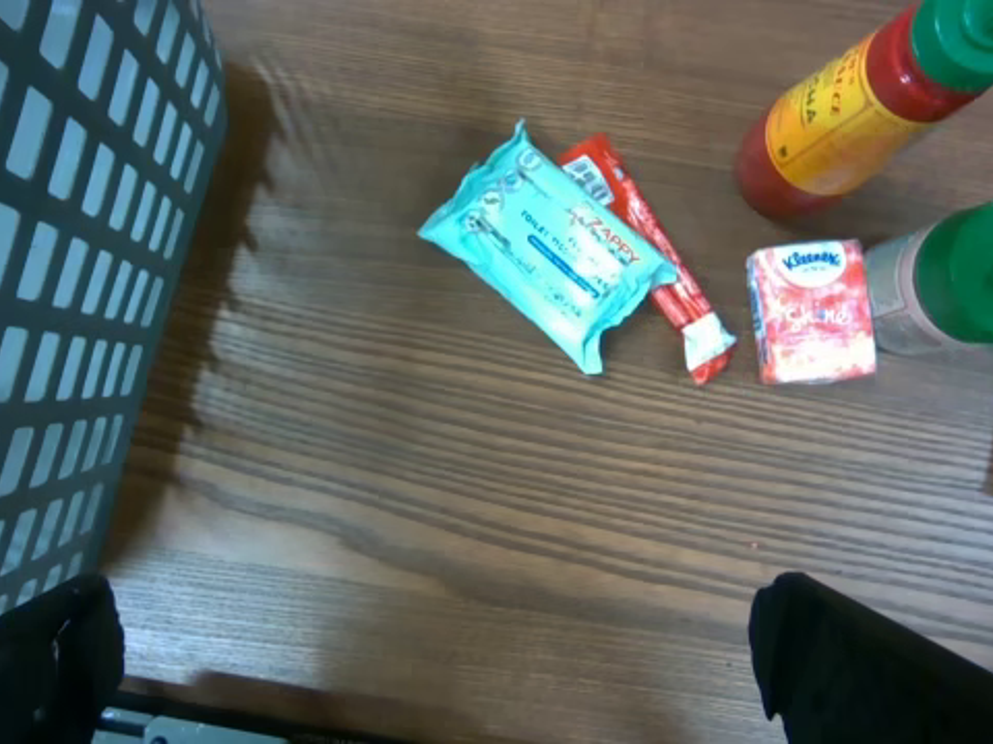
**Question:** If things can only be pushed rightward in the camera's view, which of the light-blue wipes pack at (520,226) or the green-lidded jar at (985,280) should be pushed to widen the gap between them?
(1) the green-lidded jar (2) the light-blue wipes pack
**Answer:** (1) the green-lidded jar

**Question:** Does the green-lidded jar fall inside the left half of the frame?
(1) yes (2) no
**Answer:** (2) no

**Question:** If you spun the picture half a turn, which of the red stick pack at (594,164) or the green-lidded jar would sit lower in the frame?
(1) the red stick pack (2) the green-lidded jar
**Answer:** (1) the red stick pack

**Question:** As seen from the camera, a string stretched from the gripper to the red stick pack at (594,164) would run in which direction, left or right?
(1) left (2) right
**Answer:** (2) right

